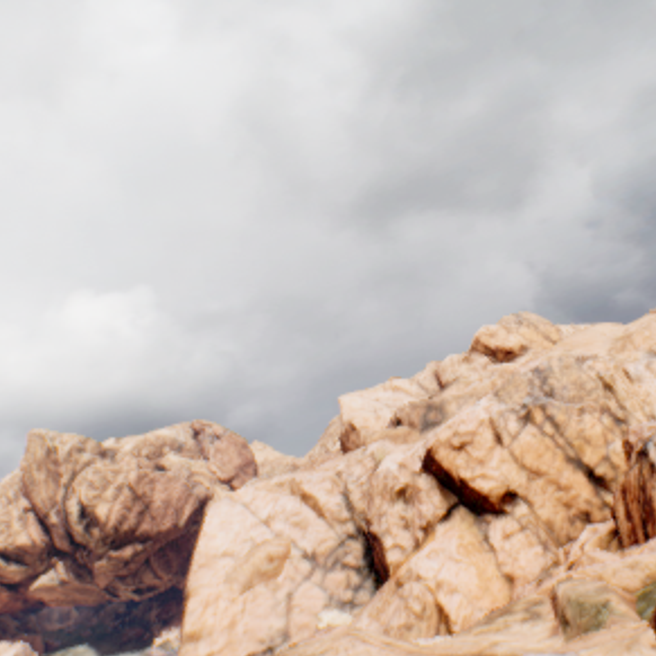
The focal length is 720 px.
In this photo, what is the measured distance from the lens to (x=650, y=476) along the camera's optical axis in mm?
46132

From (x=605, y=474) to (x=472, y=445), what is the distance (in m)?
12.0

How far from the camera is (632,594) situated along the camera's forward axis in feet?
119

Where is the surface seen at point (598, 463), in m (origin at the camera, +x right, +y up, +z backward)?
(24.48, -11.62, -64.89)

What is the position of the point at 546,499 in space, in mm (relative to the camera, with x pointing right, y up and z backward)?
(19485, -14331, -64631)

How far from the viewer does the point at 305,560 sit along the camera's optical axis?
7679 centimetres

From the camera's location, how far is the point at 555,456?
215 ft

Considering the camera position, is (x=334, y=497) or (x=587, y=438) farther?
(x=334, y=497)

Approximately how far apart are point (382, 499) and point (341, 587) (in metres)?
9.32

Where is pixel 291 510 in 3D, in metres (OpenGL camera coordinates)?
(-2.73, -17.48, -79.76)

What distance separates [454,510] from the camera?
224ft

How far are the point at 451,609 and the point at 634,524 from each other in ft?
56.9

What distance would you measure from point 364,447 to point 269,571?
14.7 m

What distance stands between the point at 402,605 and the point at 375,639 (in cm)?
2845

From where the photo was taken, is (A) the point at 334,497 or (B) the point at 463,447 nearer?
(B) the point at 463,447

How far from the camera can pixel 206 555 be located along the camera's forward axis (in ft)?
257

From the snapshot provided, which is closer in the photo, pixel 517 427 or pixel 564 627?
pixel 564 627

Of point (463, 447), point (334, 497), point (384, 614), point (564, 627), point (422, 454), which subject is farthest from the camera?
point (334, 497)

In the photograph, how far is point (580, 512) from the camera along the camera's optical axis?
64.3 metres

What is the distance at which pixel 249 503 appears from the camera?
3212 inches

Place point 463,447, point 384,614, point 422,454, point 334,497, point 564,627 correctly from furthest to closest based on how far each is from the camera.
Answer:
point 334,497, point 422,454, point 463,447, point 384,614, point 564,627

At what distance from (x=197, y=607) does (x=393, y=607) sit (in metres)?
20.9

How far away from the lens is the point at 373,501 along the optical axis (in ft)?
239
